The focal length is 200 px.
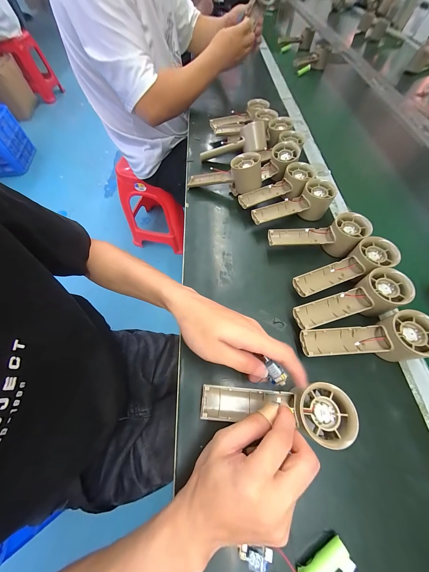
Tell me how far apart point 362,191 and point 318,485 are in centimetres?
153.0

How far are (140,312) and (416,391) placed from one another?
0.535 m

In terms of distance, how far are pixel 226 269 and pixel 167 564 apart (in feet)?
1.056

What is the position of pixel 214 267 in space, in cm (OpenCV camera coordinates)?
(0.0, -3.2, 35.2)

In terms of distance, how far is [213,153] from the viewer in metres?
0.467

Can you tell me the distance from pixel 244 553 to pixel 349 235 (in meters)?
0.405

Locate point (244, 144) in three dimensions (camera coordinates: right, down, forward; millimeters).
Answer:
(71, -334, 472)

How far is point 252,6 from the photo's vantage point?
566 mm

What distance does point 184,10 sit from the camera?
719mm

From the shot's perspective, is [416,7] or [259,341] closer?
[259,341]

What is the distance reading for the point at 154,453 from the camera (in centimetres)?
33.8

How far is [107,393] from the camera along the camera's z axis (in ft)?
1.011

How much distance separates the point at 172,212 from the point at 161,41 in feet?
1.836

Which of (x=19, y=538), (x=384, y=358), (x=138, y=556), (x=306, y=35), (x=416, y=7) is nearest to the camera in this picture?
(x=138, y=556)

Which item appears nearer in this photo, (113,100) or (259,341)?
(259,341)

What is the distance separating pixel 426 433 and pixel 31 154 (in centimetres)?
283.5

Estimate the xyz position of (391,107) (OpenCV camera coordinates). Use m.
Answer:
(0.717, -0.726, 0.810)

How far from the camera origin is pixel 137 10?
1.538 ft

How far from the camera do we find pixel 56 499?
0.937 ft

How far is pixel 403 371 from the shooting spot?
0.888 feet

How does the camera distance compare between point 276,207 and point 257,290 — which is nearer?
point 257,290

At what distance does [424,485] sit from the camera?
21.9 cm

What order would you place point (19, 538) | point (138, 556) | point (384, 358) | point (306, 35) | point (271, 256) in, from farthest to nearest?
point (306, 35) > point (19, 538) > point (271, 256) > point (384, 358) > point (138, 556)
